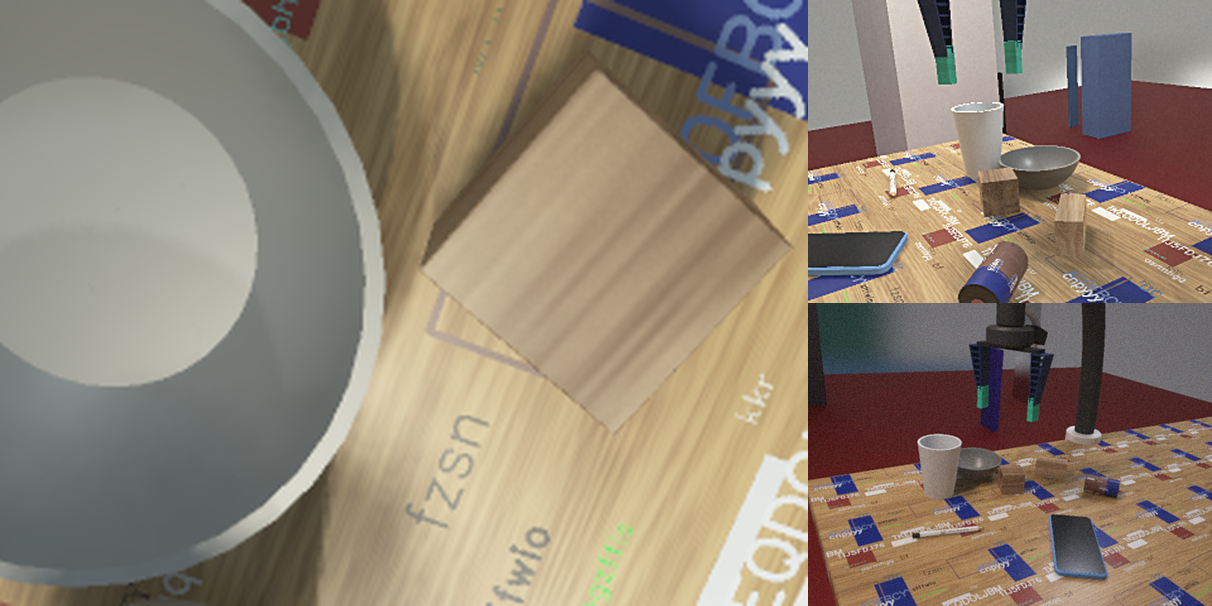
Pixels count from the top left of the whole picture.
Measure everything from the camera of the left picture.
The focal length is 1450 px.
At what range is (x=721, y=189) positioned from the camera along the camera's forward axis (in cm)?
21.4

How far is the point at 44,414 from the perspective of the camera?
0.26 metres

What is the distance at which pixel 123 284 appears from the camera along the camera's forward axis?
0.26 meters

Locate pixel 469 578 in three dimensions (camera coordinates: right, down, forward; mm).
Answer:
(13, 53, 275)

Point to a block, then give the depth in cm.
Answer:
[601,244], 21.7 cm

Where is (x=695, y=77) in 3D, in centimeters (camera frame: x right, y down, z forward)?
(5.0, -3.9, 25.0)

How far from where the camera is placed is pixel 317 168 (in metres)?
0.24

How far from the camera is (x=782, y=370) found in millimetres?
261

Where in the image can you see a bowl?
[39,253]

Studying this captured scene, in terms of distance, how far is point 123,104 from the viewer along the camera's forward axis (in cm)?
25.5

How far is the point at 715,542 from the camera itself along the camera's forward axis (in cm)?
26.9

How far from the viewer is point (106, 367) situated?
0.27 metres
